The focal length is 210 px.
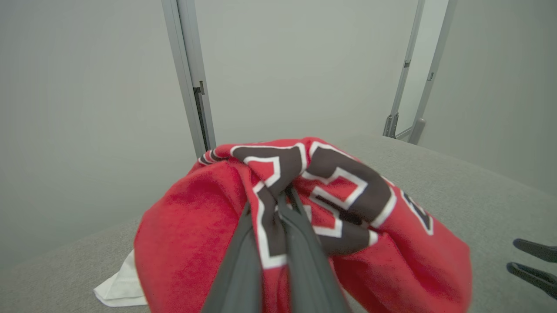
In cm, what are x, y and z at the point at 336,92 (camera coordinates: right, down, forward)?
(23.8, -30.5, 86.4)

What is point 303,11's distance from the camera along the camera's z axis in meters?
0.63

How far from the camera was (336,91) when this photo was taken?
0.86 m

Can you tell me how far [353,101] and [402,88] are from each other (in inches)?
13.94

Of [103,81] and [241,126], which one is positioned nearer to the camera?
[103,81]

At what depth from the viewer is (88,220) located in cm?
51.4

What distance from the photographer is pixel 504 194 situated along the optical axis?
398 mm

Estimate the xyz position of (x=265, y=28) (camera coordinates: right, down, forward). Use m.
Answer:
(-0.034, -0.390, 0.590)

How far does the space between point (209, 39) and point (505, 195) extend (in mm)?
736

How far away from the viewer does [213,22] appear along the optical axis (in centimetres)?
50.9

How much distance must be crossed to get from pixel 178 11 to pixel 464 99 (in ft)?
3.48

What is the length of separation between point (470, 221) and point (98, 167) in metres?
0.75

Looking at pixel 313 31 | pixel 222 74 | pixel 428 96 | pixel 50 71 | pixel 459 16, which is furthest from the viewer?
pixel 428 96

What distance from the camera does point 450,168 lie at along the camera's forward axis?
478mm

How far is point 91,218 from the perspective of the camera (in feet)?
1.70

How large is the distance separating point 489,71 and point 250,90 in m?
0.88

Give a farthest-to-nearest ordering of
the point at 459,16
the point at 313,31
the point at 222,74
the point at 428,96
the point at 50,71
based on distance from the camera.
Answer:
the point at 428,96
the point at 459,16
the point at 313,31
the point at 222,74
the point at 50,71

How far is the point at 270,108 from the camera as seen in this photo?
0.72 m

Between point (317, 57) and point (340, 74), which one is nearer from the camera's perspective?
point (317, 57)

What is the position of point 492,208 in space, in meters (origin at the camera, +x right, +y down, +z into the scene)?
(0.384, 0.075, 0.362)

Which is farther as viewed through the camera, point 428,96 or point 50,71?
point 428,96

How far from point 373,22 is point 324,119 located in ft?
1.35

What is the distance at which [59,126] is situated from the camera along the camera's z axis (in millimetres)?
413
